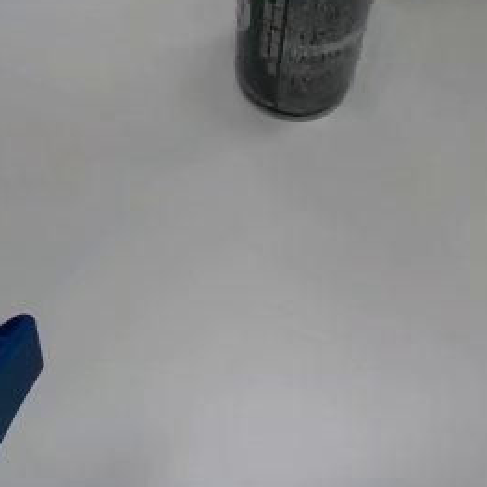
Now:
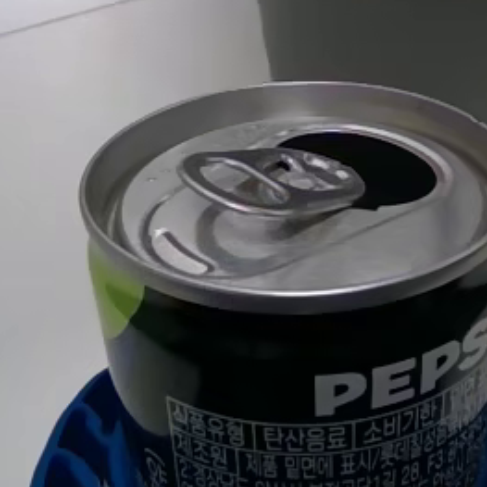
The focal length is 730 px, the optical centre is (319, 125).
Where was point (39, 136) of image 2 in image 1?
out of view
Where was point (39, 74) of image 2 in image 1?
out of view
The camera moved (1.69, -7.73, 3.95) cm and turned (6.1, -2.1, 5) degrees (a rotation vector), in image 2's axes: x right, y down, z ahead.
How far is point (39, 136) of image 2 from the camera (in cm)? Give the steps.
Same point in image 1: out of view, so can't triangulate
Depth ≈ 34.5 cm
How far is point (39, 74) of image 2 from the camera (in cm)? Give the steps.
Same point in image 1: out of view, so can't triangulate
Depth ≈ 36.8 cm
